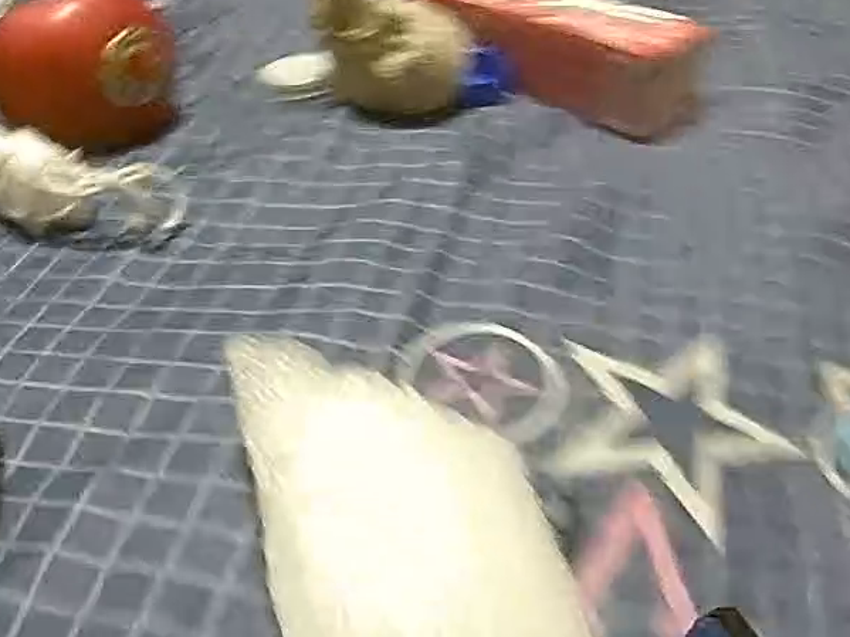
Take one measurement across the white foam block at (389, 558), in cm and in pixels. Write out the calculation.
True span ≈ 5.3 cm
Opposite edges: (267, 589), (546, 519)
Apparent span = √((546 − 267)² + (589 − 519)²) = 288 px
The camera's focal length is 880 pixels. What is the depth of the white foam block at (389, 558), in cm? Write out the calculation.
Depth = focal length × true span / apparent span = 880 × 5.3 / 288 = 16.2 cm
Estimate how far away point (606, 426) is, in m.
0.20
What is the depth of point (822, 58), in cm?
36.9
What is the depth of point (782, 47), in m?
0.38
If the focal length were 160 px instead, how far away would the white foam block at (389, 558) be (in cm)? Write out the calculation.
Depth = focal length × true span / apparent span = 160 × 5.3 / 288 = 2.9 cm
